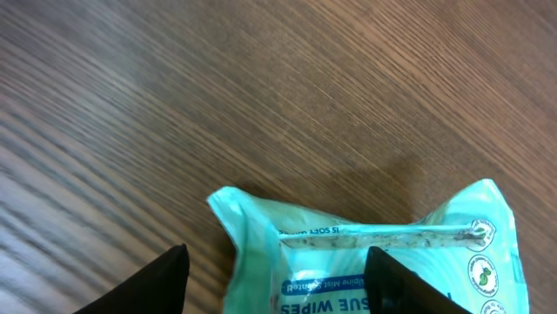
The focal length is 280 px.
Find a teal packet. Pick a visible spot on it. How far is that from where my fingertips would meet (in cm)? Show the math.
Where the fingertips would meet: at (275, 260), depth: about 9.5 cm
Teal packet: at (302, 247), depth: about 9.0 cm
Ahead = object depth - fingertip depth = 9.0 - 9.5 = -0.5 cm
Right of the fingertips: about 0.9 cm
Down from the fingertips: about -0.6 cm
Distance = sqrt(ahead^2 + right^2 + down^2) = sqrt((-0.5)^2 + 0.9^2 + (-0.6)^2) = 1.2 cm
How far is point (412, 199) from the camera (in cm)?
14.4
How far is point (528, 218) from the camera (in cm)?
16.0
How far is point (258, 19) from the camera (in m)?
0.138
